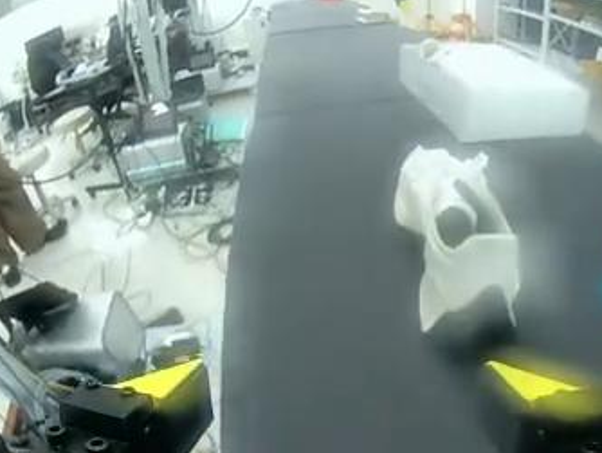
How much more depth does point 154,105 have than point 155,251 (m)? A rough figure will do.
0.4 metres
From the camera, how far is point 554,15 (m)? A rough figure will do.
3.0 metres
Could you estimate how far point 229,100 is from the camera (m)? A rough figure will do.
3.4 metres
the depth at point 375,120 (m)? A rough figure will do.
0.7 metres
